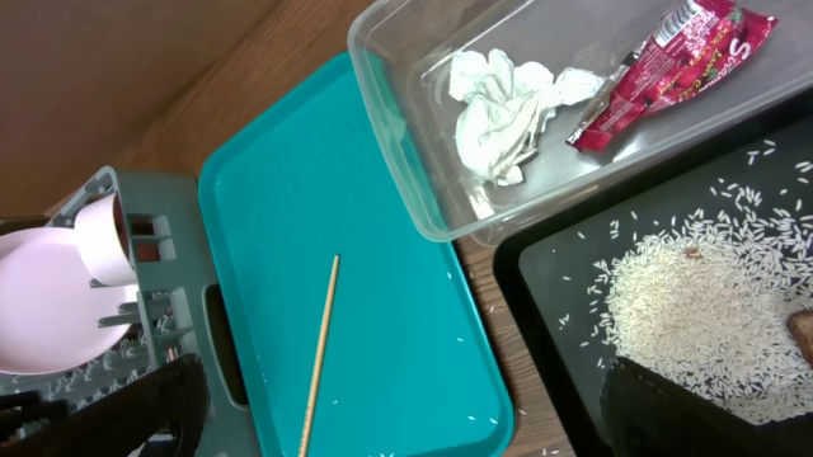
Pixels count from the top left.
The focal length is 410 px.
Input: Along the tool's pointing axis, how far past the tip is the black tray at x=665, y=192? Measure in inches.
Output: 8.2 inches.
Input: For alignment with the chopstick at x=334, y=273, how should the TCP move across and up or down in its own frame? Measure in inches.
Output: 2.9 inches left / 6.1 inches down.
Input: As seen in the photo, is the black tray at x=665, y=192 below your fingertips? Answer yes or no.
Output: No.
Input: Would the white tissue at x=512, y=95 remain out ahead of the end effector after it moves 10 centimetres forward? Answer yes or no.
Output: Yes.
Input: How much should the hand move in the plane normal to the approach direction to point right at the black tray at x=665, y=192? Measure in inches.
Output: 7.4 inches right / 1.1 inches down.
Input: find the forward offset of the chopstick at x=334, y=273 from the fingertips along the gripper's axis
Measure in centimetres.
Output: 30.4 centimetres.
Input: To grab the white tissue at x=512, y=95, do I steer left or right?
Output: Right.
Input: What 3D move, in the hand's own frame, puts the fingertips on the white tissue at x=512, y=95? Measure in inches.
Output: 3.4 inches right / 1.2 inches up / 10.9 inches forward.
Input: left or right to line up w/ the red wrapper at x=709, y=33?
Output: Right.
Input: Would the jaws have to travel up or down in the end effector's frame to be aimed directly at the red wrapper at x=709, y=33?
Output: Up.
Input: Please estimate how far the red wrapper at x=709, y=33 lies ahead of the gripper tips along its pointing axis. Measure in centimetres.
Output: 23.0 centimetres.
